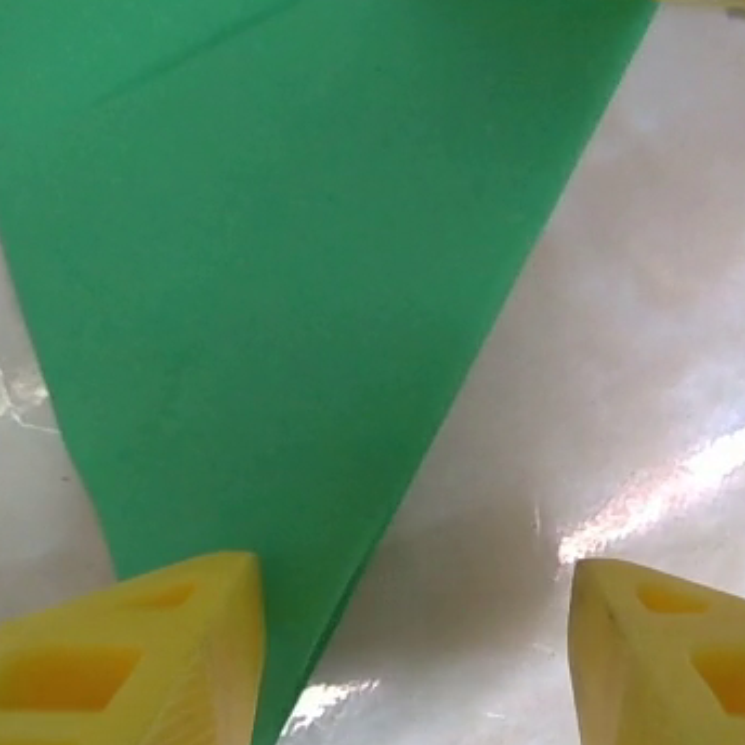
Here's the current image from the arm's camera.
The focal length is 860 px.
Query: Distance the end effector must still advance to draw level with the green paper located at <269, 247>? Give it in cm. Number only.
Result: 3.3
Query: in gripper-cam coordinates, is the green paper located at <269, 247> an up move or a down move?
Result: up
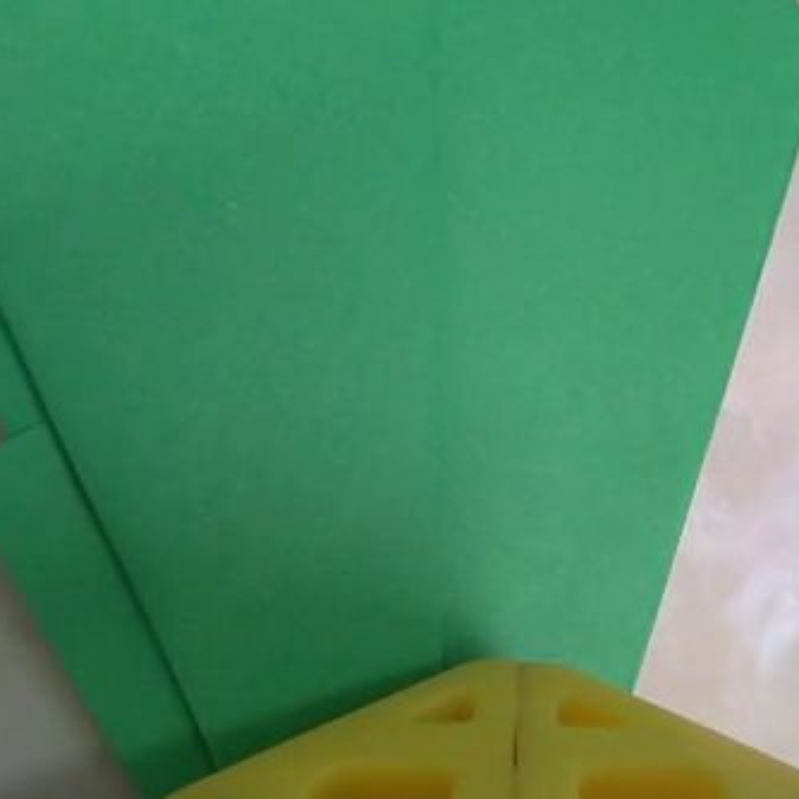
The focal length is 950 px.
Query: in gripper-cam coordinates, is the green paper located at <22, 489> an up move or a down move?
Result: up
